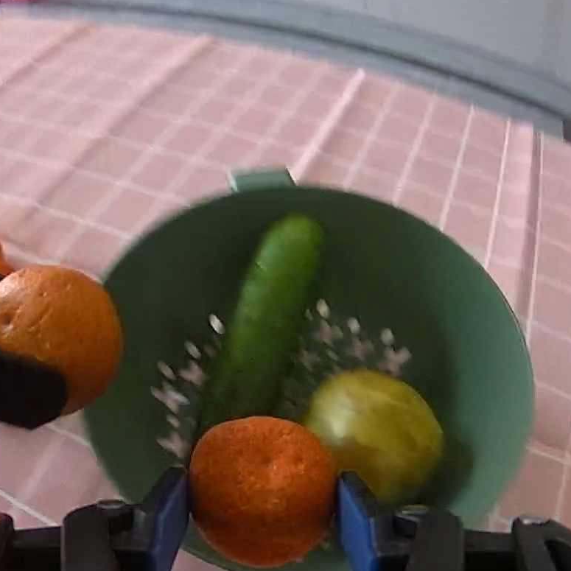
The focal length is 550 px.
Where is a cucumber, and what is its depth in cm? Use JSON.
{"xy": [262, 336], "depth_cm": 25.2}
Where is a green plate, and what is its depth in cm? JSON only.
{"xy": [393, 272], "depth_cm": 28.4}
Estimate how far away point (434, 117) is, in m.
0.46
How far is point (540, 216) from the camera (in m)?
0.39
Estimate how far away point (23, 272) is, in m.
0.15
